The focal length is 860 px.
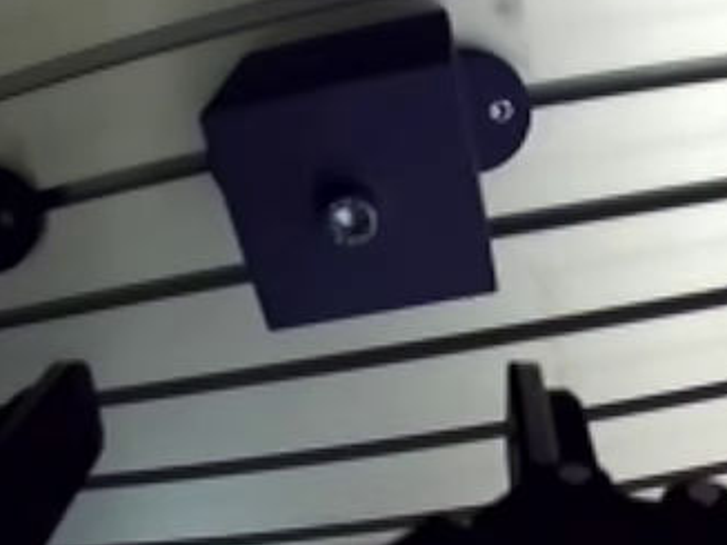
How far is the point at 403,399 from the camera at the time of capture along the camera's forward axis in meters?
0.372

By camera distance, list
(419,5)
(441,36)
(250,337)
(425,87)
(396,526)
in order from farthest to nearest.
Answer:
(396,526), (250,337), (419,5), (441,36), (425,87)

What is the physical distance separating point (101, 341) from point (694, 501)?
30.6cm

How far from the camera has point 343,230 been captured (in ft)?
0.811

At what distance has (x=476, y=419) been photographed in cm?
37.4

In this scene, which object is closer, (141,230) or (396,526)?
(141,230)

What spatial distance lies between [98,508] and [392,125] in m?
0.288

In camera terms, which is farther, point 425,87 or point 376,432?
point 376,432

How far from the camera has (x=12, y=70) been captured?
0.308 meters

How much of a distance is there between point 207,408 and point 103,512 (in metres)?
0.102

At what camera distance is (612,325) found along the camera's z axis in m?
0.347

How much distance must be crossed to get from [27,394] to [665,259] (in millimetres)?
257

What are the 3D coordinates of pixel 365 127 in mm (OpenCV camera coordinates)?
(0, -41, 238)

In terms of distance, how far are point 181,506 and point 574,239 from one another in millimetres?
236

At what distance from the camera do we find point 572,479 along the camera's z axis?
0.393 ft

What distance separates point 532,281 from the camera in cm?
33.8

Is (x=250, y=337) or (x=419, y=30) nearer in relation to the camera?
(x=419, y=30)

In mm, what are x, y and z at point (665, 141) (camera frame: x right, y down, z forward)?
(113, -50, 304)

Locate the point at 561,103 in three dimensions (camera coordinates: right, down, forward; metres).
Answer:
(0.072, -0.062, 0.302)

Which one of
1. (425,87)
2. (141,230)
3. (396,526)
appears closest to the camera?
(425,87)

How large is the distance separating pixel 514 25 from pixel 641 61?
0.157 ft

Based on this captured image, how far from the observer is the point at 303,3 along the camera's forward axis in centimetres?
29.9

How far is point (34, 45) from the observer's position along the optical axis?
0.995 ft
